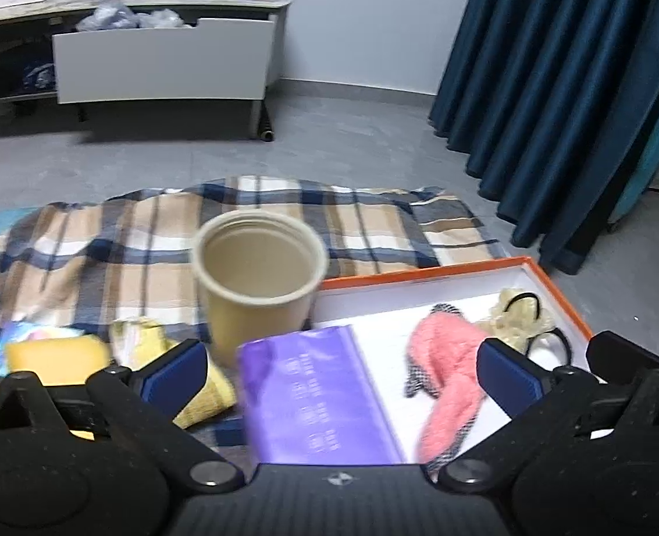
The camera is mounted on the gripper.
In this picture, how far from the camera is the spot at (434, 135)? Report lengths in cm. 163.5 cm
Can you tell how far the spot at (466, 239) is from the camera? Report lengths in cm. 48.8 cm
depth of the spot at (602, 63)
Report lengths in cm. 81.3 cm
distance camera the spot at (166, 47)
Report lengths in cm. 97.2 cm
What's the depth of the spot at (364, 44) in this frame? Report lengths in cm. 156.0 cm
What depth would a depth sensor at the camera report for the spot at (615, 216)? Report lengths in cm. 128.0 cm
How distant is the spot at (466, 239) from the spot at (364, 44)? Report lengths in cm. 136.9 cm
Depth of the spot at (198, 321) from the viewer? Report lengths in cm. 35.9 cm
